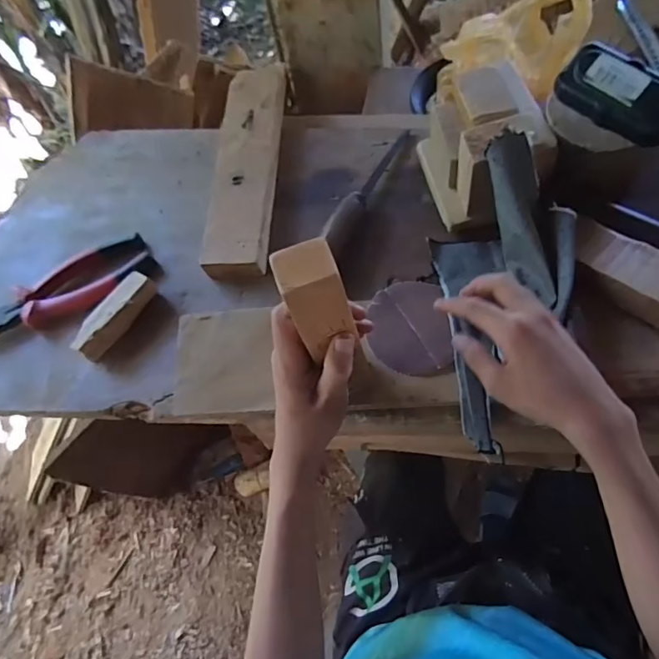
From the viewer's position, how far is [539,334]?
293mm

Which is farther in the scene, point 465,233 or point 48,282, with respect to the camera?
point 48,282

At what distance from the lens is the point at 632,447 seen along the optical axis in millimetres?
271

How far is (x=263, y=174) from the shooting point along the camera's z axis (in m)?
0.536

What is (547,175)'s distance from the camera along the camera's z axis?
444mm

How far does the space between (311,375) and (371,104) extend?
55.7 centimetres

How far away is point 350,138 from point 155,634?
1.125 metres

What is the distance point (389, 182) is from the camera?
0.526 meters

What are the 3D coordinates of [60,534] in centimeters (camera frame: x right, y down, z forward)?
(-72.0, 56.6, 137.1)

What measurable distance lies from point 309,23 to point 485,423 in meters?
0.646

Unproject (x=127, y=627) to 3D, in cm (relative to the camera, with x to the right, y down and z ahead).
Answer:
(-46.3, 69.9, 113.0)

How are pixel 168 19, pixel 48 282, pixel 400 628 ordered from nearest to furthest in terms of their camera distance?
pixel 400 628
pixel 48 282
pixel 168 19

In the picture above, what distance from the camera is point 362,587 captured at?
0.483m

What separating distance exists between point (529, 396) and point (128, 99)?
0.630m

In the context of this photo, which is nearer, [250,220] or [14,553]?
[250,220]

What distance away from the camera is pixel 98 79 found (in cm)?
65.9

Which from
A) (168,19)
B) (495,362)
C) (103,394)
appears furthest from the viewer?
(168,19)

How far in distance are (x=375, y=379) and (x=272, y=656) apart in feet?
0.714

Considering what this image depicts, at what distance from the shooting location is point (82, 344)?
1.528 feet

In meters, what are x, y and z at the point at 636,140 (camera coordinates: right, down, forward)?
(0.273, -0.167, 0.410)

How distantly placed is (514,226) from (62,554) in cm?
143.7

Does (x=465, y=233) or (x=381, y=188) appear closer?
(x=465, y=233)

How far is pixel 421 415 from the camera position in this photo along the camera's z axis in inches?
15.87
